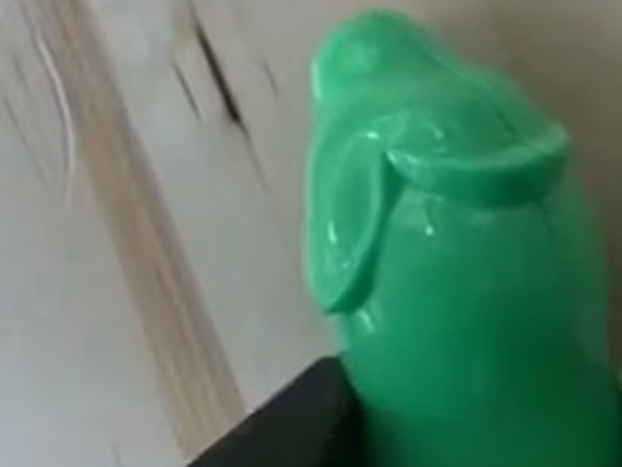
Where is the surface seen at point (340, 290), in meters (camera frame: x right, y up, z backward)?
(0.003, -0.006, -0.094)

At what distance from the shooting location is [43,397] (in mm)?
128

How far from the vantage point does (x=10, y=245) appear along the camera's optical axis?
12.3cm

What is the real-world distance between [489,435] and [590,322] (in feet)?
0.049

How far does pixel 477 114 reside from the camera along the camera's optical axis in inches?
3.54

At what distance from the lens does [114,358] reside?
124mm

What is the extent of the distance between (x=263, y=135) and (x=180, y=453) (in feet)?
0.141

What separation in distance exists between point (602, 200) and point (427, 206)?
27mm

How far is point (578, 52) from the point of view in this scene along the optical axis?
0.101m

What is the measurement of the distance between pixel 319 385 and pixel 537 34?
0.044m

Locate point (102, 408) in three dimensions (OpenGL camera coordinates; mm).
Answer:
(-26, -22, -126)

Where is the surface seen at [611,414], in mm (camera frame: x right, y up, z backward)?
(30, -18, -94)

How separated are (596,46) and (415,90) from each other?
23mm

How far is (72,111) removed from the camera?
11.6 centimetres

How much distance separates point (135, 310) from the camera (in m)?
0.121

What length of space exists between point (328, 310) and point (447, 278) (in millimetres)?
13

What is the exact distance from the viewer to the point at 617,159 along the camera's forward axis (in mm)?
103

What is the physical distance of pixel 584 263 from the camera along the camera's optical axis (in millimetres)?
92
